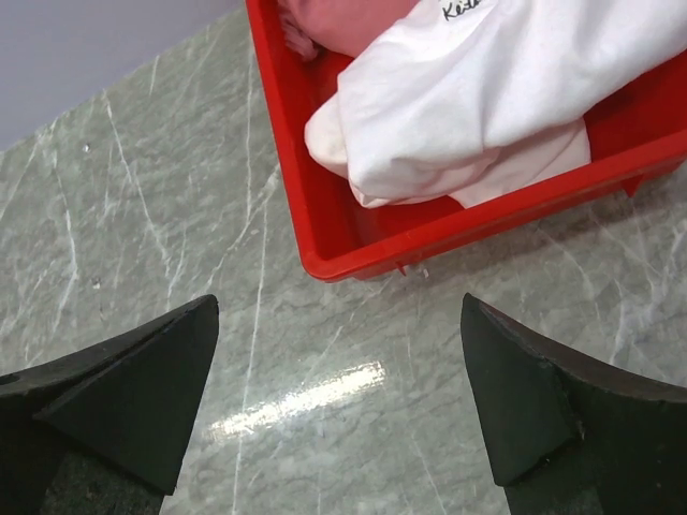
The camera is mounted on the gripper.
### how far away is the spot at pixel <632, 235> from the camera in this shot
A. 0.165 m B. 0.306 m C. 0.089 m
B

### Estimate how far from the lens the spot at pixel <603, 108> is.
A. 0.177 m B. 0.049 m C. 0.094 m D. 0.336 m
D

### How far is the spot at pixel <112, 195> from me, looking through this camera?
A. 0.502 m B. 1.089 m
A

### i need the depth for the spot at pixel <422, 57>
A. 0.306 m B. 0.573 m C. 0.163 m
A

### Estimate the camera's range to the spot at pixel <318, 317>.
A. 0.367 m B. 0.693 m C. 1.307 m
A

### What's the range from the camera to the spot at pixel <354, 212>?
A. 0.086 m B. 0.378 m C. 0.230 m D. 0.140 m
B

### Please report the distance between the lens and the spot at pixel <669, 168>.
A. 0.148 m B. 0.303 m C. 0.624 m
B

